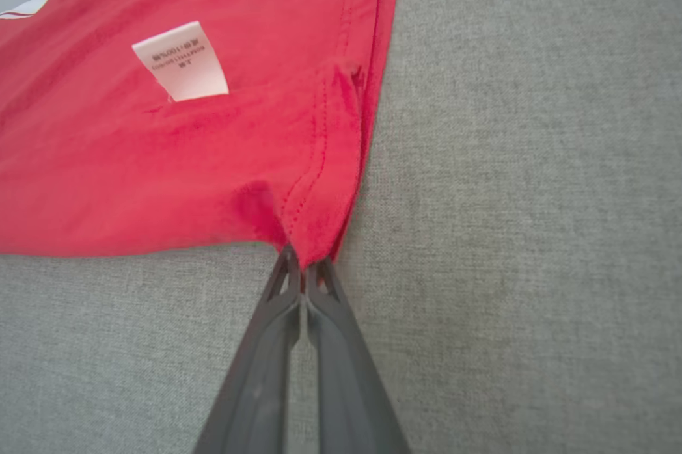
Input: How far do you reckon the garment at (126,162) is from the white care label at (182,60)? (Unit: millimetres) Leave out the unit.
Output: 55
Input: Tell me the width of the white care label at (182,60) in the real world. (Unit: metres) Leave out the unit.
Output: 0.028
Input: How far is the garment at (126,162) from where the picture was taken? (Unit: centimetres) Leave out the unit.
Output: 14.9
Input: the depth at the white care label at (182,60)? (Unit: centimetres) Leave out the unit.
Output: 12.7
